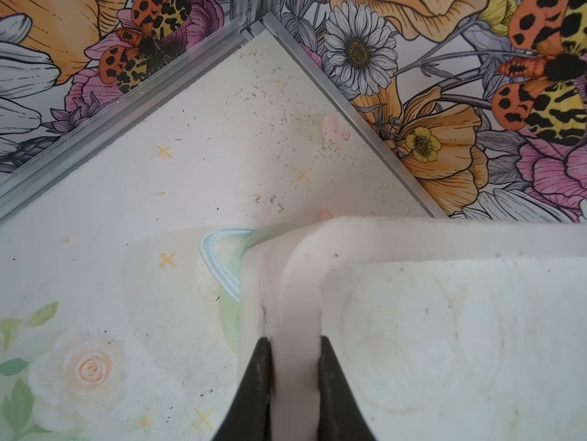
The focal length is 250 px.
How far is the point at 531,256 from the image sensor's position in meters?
0.100

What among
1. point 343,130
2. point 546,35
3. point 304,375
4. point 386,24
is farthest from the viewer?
point 343,130

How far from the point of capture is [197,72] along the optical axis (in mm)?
366

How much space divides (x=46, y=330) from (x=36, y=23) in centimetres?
29.4

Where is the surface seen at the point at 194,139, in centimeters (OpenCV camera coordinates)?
(-14.0, -10.8, 34.9)

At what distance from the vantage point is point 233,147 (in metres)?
0.359

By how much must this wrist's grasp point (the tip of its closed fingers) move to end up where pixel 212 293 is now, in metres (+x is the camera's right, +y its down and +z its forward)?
(-0.107, 0.041, 0.229)

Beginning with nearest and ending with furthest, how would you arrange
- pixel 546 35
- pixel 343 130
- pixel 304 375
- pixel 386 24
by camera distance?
pixel 304 375
pixel 546 35
pixel 386 24
pixel 343 130

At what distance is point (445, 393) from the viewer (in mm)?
141

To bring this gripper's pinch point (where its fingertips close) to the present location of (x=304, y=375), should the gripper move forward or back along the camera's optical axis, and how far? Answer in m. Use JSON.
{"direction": "back", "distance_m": 0.019}

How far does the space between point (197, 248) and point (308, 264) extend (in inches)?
11.06

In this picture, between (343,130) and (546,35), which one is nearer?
(546,35)

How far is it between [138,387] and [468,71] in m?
0.517

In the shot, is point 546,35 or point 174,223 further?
point 174,223

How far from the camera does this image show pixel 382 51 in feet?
1.102

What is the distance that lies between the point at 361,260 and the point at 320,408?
0.139ft

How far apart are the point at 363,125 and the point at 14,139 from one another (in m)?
0.461

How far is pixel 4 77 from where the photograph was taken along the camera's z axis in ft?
0.756

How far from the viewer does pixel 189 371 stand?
0.309m

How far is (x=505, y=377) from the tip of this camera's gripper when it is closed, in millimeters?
136

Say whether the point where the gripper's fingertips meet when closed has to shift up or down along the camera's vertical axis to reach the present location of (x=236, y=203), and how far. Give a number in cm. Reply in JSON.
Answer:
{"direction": "up", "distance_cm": 7.1}

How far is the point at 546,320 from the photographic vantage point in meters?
0.149

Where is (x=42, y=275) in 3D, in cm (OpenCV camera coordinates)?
(-29.0, 6.0, 29.0)

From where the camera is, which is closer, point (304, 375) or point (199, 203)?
point (304, 375)

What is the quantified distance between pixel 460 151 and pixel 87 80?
0.494 meters

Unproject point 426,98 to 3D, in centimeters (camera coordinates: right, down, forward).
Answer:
(18.4, -15.8, 33.5)

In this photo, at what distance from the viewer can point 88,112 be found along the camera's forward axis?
0.324 m
